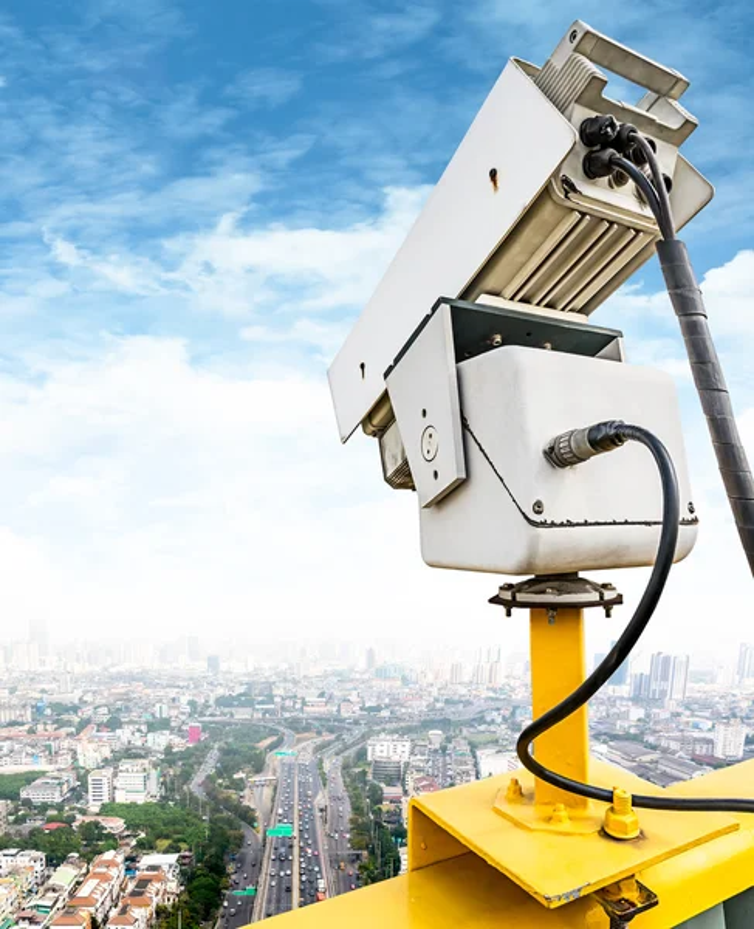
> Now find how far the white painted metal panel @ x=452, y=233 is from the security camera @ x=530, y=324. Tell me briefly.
12.3cm or so.
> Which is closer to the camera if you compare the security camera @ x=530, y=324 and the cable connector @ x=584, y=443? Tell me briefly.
The cable connector, by the look of it.
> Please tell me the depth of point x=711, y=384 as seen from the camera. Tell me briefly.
It's roughly 52.6cm from the lens.
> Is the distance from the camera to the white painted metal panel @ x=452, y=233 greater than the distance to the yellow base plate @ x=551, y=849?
yes
